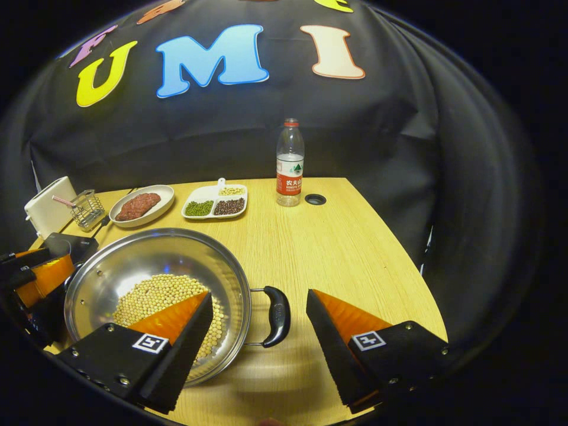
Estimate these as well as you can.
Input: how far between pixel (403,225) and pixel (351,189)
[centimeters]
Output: 30.1
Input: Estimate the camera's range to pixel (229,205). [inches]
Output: 16.9
